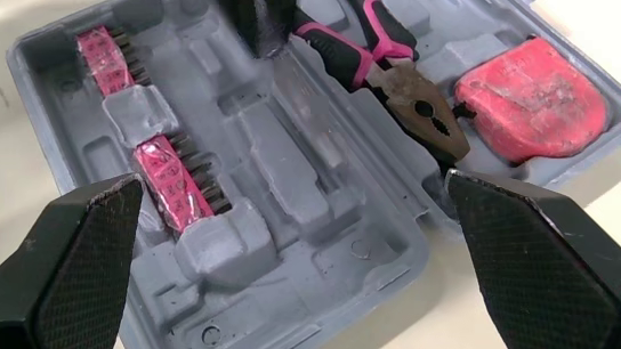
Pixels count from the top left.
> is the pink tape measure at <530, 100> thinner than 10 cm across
Yep
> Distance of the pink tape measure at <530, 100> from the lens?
20.4 cm
